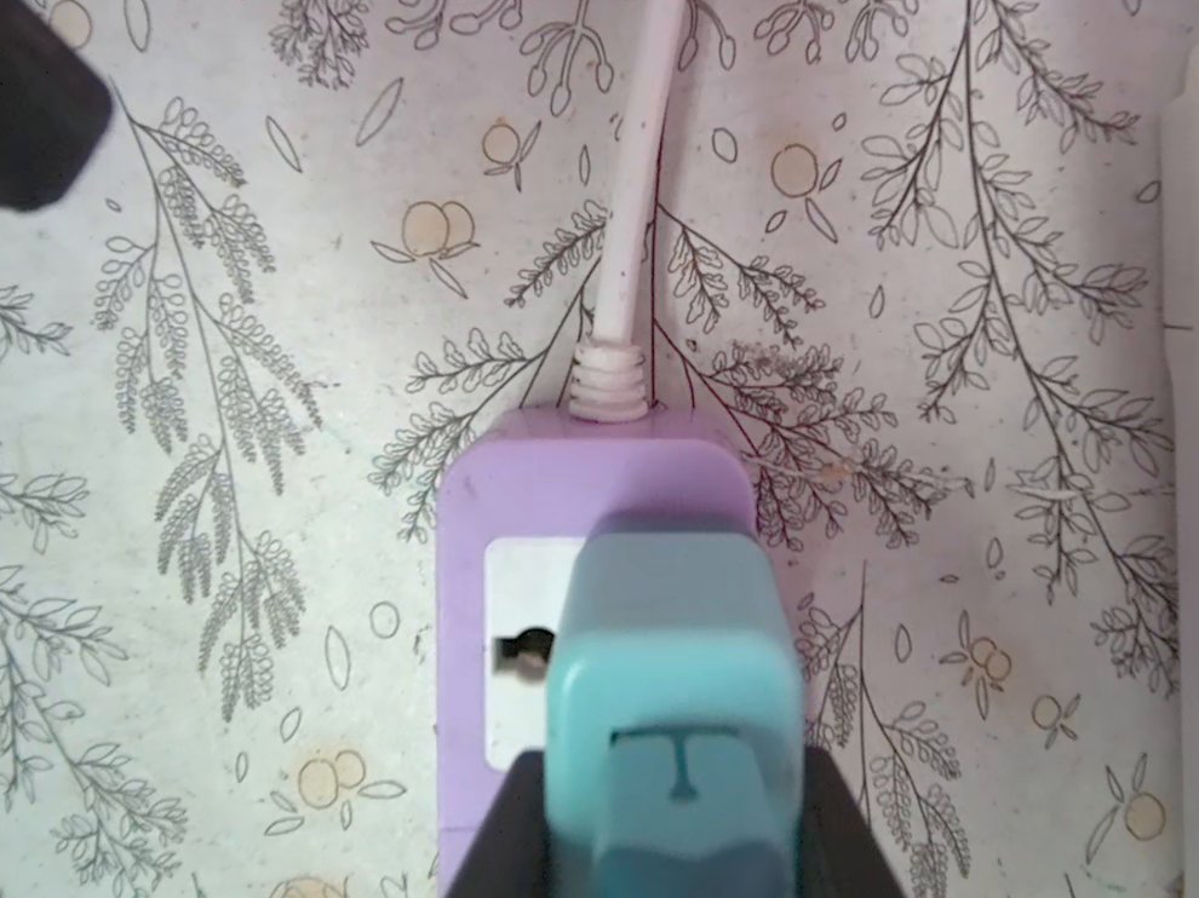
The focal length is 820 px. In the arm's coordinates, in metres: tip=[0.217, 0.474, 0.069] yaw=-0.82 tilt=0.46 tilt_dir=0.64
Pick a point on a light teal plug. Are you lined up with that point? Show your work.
Light teal plug: pixel (676, 672)
Where the gripper would land: (679, 808)
Offset right in the picture ≈ -0.001 m
Offset up in the picture ≈ 0.020 m
Picture right, in the arm's axes = (cos(yaw), sin(yaw)) = (cos(-0.82), sin(-0.82)) = (0.682, -0.731)
Picture up, in the arm's axes = (-sin(yaw), cos(yaw)) = (0.731, 0.682)
Move = offset right × picture right + offset up × picture up = -0.001 × (0.682, -0.731) + 0.020 × (0.731, 0.682) = (0.014, 0.014) m
New position = tip + move = (0.217, 0.474) + (0.014, 0.014) = (0.231, 0.488) m
Distance to move = √(0.014² + 0.014²) = 0.01980 m
Lined up (within 0.02 m)? 0.01980 < 0.02, so yes
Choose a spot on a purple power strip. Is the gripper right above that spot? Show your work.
Purple power strip: pixel (555, 475)
Where the gripper would land: (679, 808)
Offset right in the picture ≈ -0.017 m
Offset up in the picture ≈ 0.031 m
Picture right, in the arm's axes = (cos(yaw), sin(yaw)) = (cos(-0.82), sin(-0.82)) = (0.682, -0.731)
Picture up, in the arm's axes = (-sin(yaw), cos(yaw)) = (0.731, 0.682)
Move = offset right × picture right + offset up × picture up = -0.017 × (0.682, -0.731) + 0.031 × (0.731, 0.682) = (0.011, 0.034) m
New position = tip + move = (0.217, 0.474) + (0.011, 0.034) = (0.228, 0.508) m
Distance to move = √(0.011² + 0.034²) = 0.036 m
Lined up (within 0.02 m)? 0.036 ≥ 0.02, so no
